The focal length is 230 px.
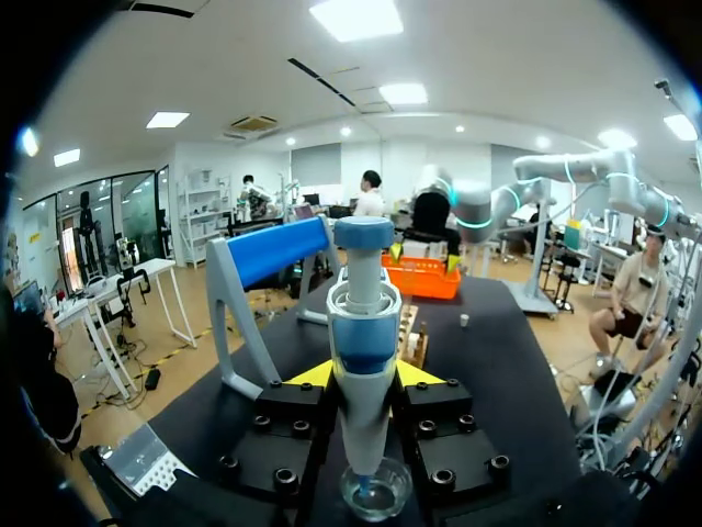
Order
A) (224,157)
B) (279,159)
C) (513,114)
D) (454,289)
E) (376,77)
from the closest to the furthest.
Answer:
(454,289) → (376,77) → (513,114) → (224,157) → (279,159)

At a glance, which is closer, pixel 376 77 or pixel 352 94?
pixel 376 77

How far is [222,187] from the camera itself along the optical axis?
4.148m

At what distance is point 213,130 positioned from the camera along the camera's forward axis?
3046 mm

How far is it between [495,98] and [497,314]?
3.345 meters

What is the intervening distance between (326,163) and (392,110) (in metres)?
2.853

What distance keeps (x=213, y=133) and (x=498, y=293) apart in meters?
4.999

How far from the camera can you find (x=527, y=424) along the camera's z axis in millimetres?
247

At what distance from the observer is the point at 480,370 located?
1.297 feet

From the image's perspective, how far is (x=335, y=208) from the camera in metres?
4.399

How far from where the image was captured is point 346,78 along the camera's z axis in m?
2.133

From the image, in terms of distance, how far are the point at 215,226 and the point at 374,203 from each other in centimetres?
349.4

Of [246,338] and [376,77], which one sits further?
[376,77]

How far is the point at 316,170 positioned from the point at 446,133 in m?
3.555

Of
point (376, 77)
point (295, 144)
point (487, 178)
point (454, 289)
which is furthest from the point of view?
point (295, 144)

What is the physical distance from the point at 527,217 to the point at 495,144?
74.34 inches

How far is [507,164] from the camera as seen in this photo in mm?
4265

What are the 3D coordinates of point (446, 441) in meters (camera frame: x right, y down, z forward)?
(0.027, 0.053, 0.057)

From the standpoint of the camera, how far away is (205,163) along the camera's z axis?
3614mm

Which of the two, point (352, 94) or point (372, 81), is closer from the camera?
point (372, 81)

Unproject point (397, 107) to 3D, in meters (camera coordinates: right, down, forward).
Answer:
(0.586, -2.779, 3.114)

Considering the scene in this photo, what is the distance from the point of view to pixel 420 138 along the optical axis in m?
4.687

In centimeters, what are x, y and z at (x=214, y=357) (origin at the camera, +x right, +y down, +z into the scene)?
(-114.6, 64.4, 146.1)
